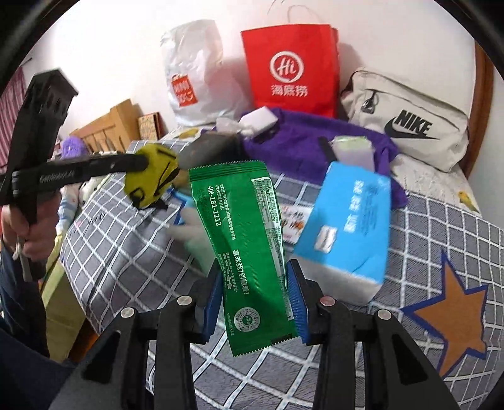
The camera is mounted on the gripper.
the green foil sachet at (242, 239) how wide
1.6 inches

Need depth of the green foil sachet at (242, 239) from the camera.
4.5 inches

